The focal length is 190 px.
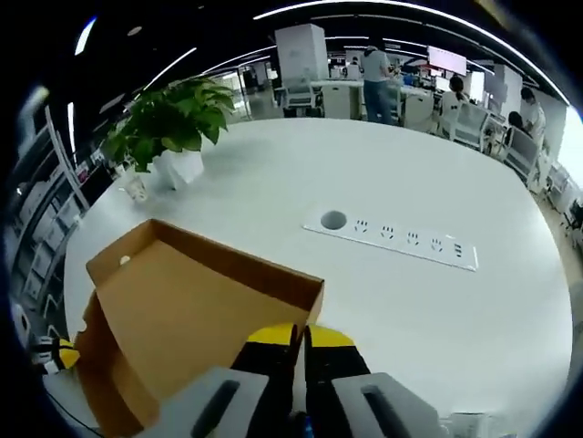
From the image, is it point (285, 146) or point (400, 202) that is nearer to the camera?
point (400, 202)

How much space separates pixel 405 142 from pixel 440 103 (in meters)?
2.277

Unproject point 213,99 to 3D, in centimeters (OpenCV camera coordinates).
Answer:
(-21.5, -33.5, 34.9)

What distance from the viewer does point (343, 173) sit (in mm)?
390

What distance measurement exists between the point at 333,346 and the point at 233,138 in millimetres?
809

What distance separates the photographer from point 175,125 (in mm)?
323

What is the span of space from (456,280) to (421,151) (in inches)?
16.41

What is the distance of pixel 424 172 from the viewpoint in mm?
375

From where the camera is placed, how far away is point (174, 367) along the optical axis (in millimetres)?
108

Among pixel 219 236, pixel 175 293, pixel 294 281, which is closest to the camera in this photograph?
pixel 294 281

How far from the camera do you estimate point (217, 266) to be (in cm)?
19.6

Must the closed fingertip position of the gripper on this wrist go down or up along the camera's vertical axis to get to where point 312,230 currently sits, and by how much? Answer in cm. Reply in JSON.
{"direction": "up", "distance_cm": 6.3}

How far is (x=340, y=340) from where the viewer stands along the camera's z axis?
87 mm

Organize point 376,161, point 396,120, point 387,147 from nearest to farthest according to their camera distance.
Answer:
point 376,161, point 387,147, point 396,120

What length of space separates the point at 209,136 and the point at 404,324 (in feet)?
1.878

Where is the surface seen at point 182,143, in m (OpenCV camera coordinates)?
(-0.275, -0.212, 0.347)

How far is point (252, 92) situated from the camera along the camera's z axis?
431.5 centimetres

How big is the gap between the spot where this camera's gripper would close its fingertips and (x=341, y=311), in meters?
0.093

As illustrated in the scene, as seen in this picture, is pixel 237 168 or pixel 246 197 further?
pixel 237 168

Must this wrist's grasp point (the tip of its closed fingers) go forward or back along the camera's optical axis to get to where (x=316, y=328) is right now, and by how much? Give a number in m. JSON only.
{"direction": "back", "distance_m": 0.027}

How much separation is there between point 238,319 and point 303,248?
14.4 cm

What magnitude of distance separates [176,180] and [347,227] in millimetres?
472

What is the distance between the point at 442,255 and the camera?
23.1 centimetres

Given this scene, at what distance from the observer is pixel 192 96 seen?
12.44 inches

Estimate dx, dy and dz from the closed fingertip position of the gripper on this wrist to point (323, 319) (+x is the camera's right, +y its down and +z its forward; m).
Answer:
(0.014, 0.040, 0.076)

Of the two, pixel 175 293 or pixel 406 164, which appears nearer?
pixel 175 293

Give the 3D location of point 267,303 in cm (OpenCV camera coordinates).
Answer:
(-3.2, 6.3, 17.0)
